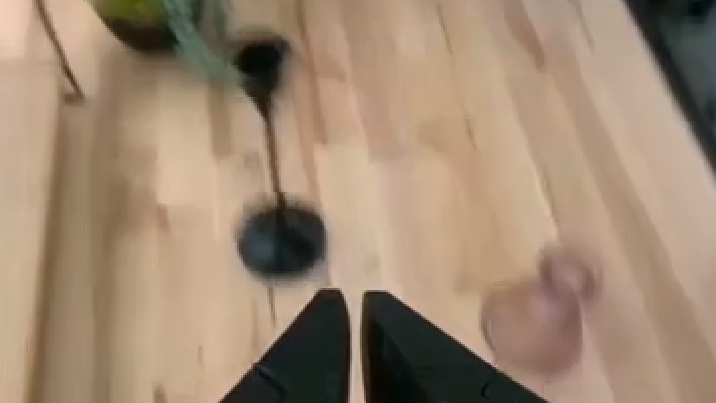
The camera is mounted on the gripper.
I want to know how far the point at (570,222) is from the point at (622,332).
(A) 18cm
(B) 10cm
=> B
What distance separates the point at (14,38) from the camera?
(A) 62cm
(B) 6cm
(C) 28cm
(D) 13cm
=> A
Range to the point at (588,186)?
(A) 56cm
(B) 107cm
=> A
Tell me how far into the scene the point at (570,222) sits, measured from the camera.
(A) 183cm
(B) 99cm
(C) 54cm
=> C
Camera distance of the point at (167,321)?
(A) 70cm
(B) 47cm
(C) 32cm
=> B
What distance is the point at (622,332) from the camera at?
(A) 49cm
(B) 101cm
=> A
